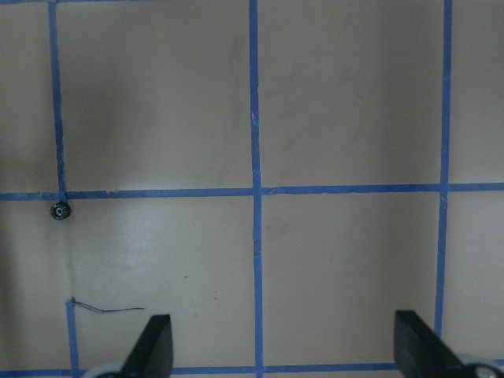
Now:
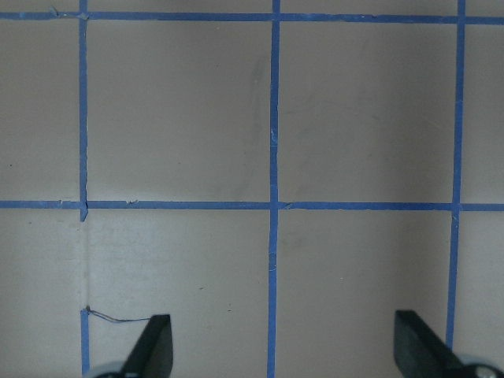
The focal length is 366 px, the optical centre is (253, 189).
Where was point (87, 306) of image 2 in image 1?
[72, 298]
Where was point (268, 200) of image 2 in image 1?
[251, 186]
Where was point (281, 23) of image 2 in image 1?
[259, 1]
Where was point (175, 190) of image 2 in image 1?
[155, 178]
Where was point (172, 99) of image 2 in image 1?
[148, 84]
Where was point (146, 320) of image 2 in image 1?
[132, 309]
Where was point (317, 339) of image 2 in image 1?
[305, 324]
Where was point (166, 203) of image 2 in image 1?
[147, 192]
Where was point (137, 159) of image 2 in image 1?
[115, 147]
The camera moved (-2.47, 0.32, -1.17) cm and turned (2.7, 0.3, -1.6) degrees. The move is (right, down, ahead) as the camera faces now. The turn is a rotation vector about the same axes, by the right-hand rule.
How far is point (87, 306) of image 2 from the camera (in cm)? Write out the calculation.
Match in image 1: (72, 298)
Lens distortion: small
With the camera's turn undone = (72, 298) rotated by (-2.7, -0.3, 1.6) degrees = (64, 312)
Shift in x = 64 - 87 = -23 px
Pixels from centre = 64 - 253 = -189 px
Depth = (focal length · move right - pixels from centre · move ahead) / shift = (366 · (-2.47) - (-189) · (-1.17)) / (-23) = (-904.02 - 221.13) / (-23) = -1125.15 / (-23) = 48.9 cm
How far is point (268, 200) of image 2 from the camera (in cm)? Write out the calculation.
Match in image 1: (251, 186)
Lens distortion: small
With the camera's turn undone = (251, 186) rotated by (-2.7, -0.3, 1.6) degrees = (249, 203)
Shift in x = 249 - 268 = -19 px
Pixels from centre = 249 - 253 = -4 px
Depth = (focal length · move right - pixels from centre · move ahead) / shift = (366 · (-2.47) - (-4) · (-1.17)) / (-19) = (-904.02 - 4.68) / (-19) = -908.7 / (-19) = 47.8 cm
